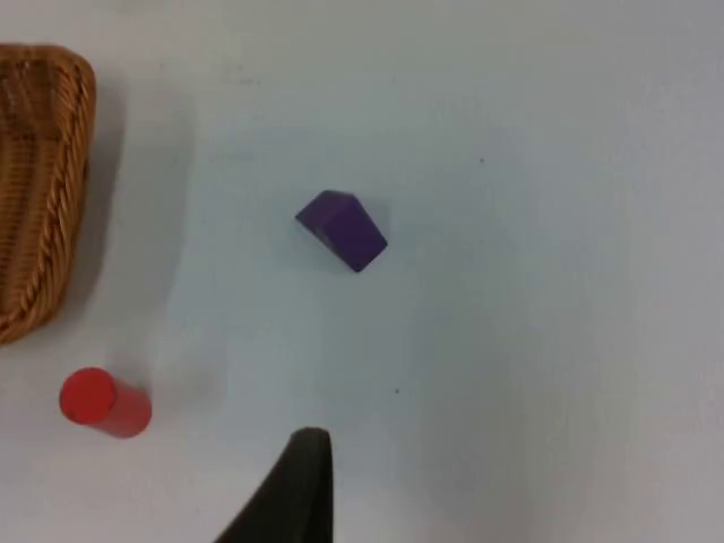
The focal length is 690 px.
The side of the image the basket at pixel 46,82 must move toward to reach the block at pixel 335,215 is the right.
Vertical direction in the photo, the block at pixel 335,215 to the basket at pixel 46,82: up.
